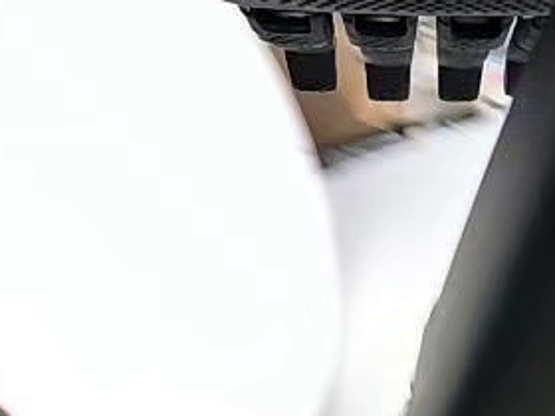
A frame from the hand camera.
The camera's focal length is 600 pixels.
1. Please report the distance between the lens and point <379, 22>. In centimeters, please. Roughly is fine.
Roughly 12 cm
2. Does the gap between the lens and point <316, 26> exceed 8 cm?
Yes
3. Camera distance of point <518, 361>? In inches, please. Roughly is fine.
Roughly 2 in
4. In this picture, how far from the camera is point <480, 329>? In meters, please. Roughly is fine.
Roughly 0.06 m
